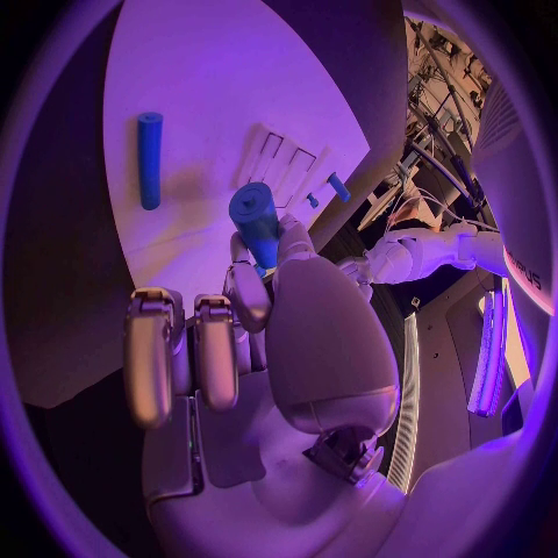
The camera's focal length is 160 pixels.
Work out how far the surface at <173, 221> is from the camera's viewpoint. (in m)
Answer:
0.122
What's the camera's distance to the surface at <386, 167> (m)?
Answer:
0.435
Find the real distance, not the image one, between the surface at <329, 145> and the surface at <390, 316>. (in m)
Answer:
2.660
Estimate depth: the surface at <212, 141>. (in m)
Answer:
0.093
How far does the camera sit from the surface at <390, 316> (m)?
Answer:
2.062
Is it more than 0.08 m from the camera to the surface at <258, 164>? Reply YES or NO.
Answer:
YES
Check whether the distance from the camera to the surface at <395, 193> exceeds 0.5 m. Reply YES or NO.
Answer:
YES
